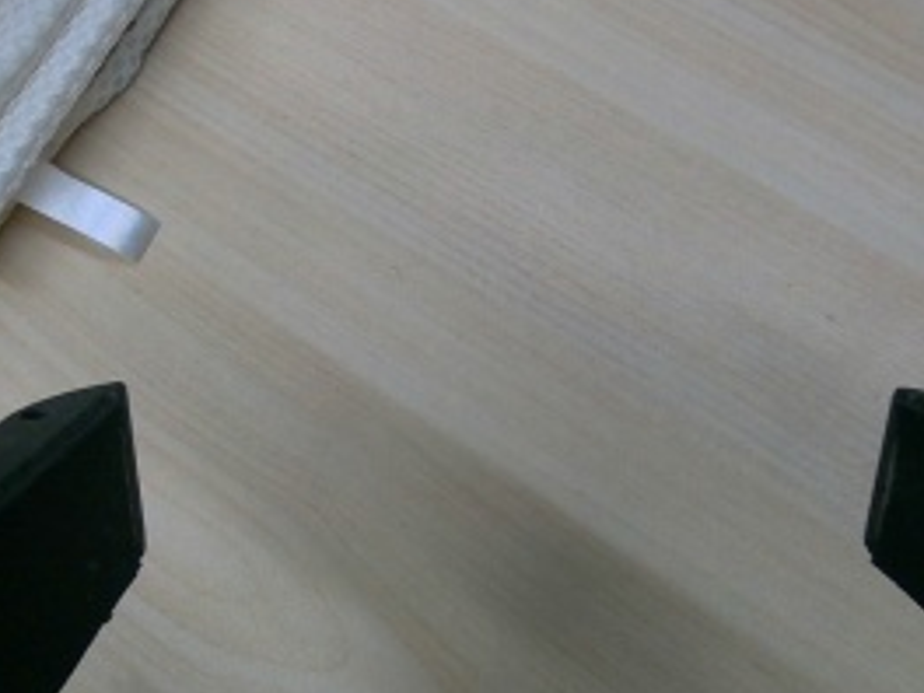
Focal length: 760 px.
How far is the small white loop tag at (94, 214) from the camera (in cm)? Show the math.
Actual size ≈ 3.2 cm
Endpoints: (25, 179), (149, 243)
Size in the image = √((149 − 25)² + (243 − 179)²) = 140 px
Distance = focal length × actual size / size in the image = 760 × 3.2 / 140 = 17.4 cm
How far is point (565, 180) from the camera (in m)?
0.17
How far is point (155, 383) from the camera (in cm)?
16.3
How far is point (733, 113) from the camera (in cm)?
16.5
